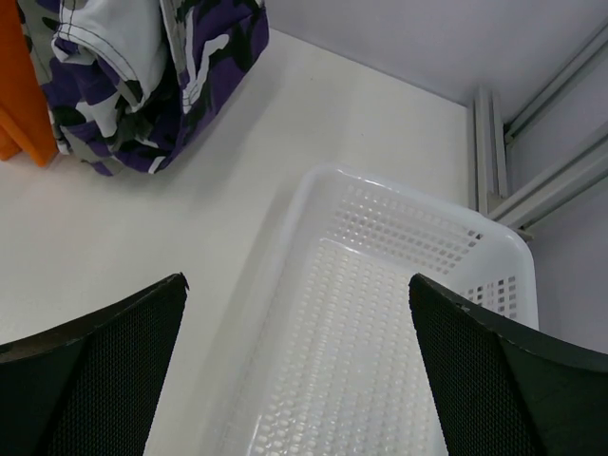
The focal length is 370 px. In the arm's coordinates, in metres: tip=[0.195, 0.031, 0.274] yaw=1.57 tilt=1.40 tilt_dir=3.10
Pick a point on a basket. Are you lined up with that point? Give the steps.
Basket: at (330, 382)
Where the gripper would land if it went straight down: (240, 381)
Gap right in the picture ≈ 0.093 m
Gap up in the picture ≈ 0.002 m
Picture right, in the arm's axes = (cos(yaw), sin(yaw)) = (cos(1.57), sin(1.57)) = (0.001, 1.000)
Picture up, in the arm's axes = (-sin(yaw), cos(yaw)) = (-1.000, 0.001)
Move = gap right × picture right + gap up × picture up = 0.093 × (0.001, 1.000) + 0.002 × (-1.000, 0.001) = (-0.002, 0.093) m
Goal = tip + move = (0.195, 0.031) + (-0.002, 0.093) = (0.193, 0.124) m
Distance to move = √((-0.002)² + 0.093²) = 0.093 m
Lined up (within 0.02 m)? 0.093 ≥ 0.02, so no
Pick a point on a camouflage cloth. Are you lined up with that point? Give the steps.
Camouflage cloth: at (115, 121)
Where the gripper would land if it went straight down: (240, 381)
Gap right in the picture ≈ -0.135 m
Gap up in the picture ≈ 0.186 m
Picture right, in the arm's axes = (cos(yaw), sin(yaw)) = (cos(1.57), sin(1.57)) = (0.001, 1.000)
Picture up, in the arm's axes = (-sin(yaw), cos(yaw)) = (-1.000, 0.001)
Move = gap right × picture right + gap up × picture up = -0.135 × (0.001, 1.000) + 0.186 × (-1.000, 0.001) = (-0.186, -0.135) m
Goal = tip + move = (0.195, 0.031) + (-0.186, -0.135) = (0.009, -0.104) m
Distance to move = √((-0.186)² + (-0.135)²) = 0.230 m
Lined up (within 0.02 m)? 0.230 ≥ 0.02, so no
